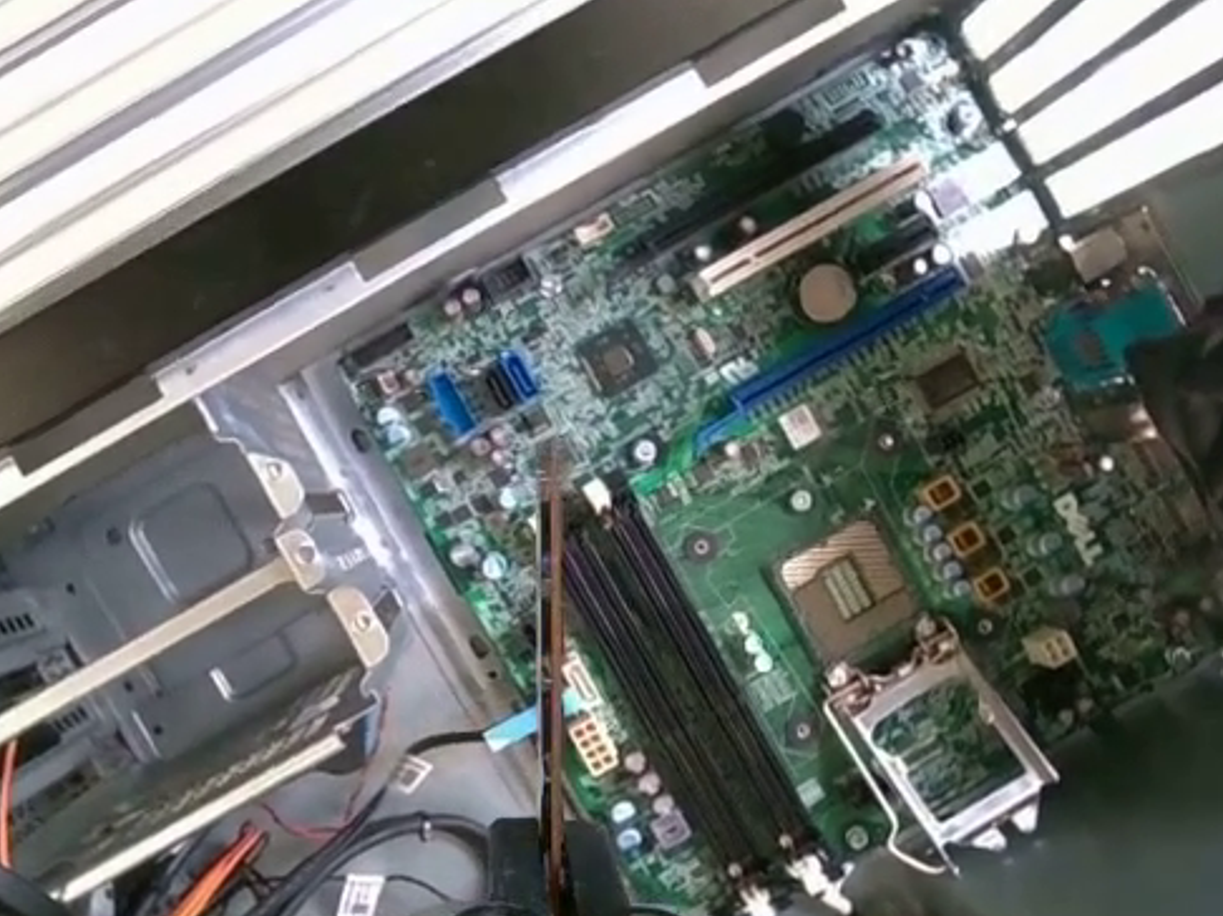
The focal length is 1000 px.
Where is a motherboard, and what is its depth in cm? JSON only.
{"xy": [887, 537], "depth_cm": 34.7}
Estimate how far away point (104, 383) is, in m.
0.189
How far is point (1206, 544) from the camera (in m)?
0.350
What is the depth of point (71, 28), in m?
0.346
